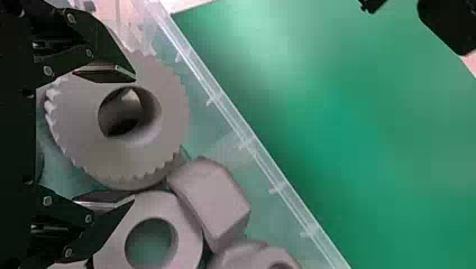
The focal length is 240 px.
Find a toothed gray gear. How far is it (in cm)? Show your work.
Position in the image: (122, 159)
Edges: (62, 152), (186, 95)
Size in pixels = sqrt((186 - 62)^2 + (152 - 95)^2) = 136 px
True size: about 10.3 cm
Depth = focal length * true size / size in pixels = 240 * 10.3 / 136 = 18.2 cm
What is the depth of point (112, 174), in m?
0.189
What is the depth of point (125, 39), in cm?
26.6
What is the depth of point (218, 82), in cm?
37.7
